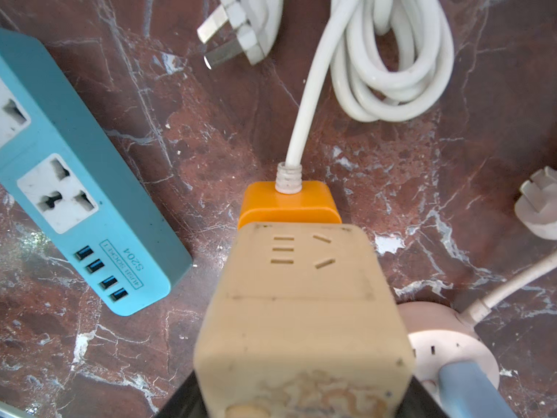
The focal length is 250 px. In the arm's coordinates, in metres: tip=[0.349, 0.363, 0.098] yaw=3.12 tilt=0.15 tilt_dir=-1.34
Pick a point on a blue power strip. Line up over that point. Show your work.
Blue power strip: at (27, 125)
Going straight down, the gripper lands at: (305, 254)
Error right in the image ≈ -0.144 m
Error up in the image ≈ 0.082 m
Image right, in the arm's axes = (cos(yaw), sin(yaw)) = (cos(3.12), sin(3.12)) = (-1.000, 0.022)
Image up, in the arm's axes = (-sin(yaw), cos(yaw)) = (-0.022, -1.000)
Move = error right × image right + error up × image up = -0.144 × (-1.000, 0.022) + 0.082 × (-0.022, -1.000) = (0.142, -0.085) m
Goal = tip + move = (0.349, 0.363) + (0.142, -0.085) = (0.491, 0.278) m
Distance to move = √(0.142² + (-0.085)²) = 0.165 m
Lined up before the move (within 0.02 m)? 0.165 ≥ 0.02, so no
